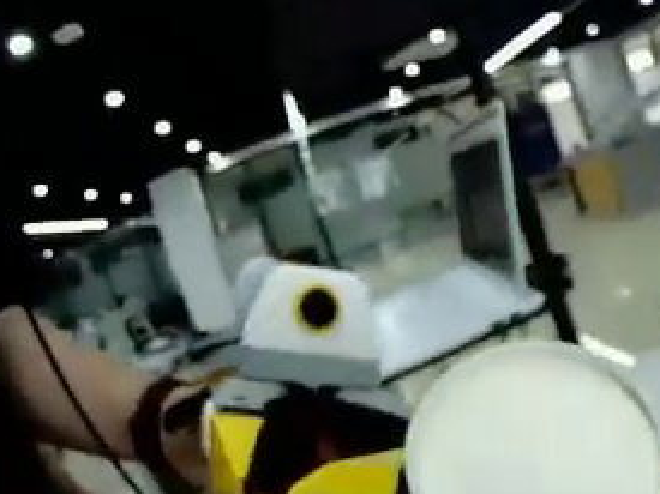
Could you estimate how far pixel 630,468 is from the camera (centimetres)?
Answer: approximately 7.6 cm
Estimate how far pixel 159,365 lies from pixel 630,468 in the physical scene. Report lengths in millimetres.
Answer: approximately 2009 mm
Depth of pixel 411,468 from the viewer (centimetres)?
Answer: approximately 9.2 cm
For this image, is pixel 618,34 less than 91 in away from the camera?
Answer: nope
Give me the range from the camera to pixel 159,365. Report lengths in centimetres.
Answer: approximately 189.7 cm
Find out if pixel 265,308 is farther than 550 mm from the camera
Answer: nope
